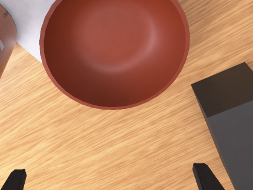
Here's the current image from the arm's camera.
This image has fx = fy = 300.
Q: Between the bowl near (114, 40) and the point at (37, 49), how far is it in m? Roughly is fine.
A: Roughly 0.06 m.
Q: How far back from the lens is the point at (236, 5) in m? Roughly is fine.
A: Roughly 0.23 m.
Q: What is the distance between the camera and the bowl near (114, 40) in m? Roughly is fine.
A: Roughly 0.23 m.
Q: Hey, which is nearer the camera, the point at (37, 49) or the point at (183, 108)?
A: The point at (37, 49).
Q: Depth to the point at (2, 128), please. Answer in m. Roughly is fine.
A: Roughly 0.28 m.
